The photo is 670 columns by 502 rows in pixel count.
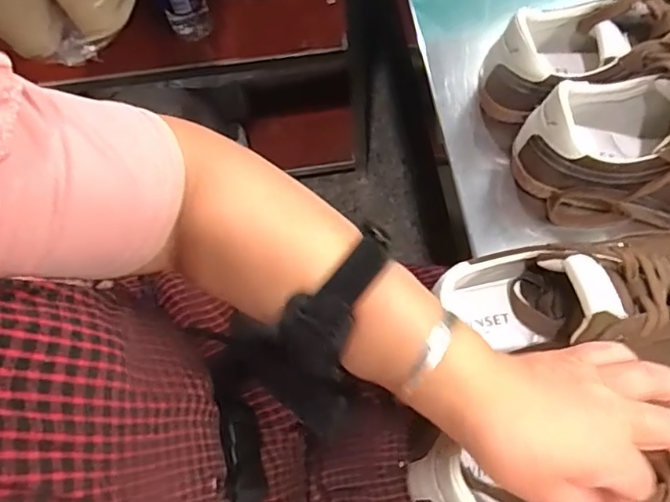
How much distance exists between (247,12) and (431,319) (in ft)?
2.724

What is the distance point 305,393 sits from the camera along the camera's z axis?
312mm

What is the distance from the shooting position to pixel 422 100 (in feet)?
4.071

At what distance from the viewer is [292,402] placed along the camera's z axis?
0.319 m

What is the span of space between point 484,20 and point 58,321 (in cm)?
57.6

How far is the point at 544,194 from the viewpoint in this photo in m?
0.429

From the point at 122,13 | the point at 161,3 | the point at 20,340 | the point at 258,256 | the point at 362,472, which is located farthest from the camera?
the point at 161,3

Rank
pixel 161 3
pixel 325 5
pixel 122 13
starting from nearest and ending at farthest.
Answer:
pixel 122 13 → pixel 161 3 → pixel 325 5

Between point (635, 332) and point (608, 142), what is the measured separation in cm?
18.9

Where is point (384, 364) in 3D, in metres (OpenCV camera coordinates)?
(0.024, 0.055, 0.273)

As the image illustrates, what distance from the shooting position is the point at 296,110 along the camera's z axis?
131.4cm

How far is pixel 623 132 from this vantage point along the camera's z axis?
16.92 inches

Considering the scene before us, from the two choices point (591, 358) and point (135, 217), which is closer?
point (135, 217)

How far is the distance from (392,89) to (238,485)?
1.062m

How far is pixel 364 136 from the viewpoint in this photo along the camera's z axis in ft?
4.408

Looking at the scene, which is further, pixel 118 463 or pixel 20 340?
pixel 118 463

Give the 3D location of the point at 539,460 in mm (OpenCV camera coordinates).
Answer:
(95, 98, 255)

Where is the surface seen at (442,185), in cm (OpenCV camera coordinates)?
(26.3, -15.8, 134.3)

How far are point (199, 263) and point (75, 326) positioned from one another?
0.073m

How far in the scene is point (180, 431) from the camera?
300mm

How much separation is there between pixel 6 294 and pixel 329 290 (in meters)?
0.132

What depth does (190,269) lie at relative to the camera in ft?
1.030

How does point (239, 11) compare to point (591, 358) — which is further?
point (239, 11)
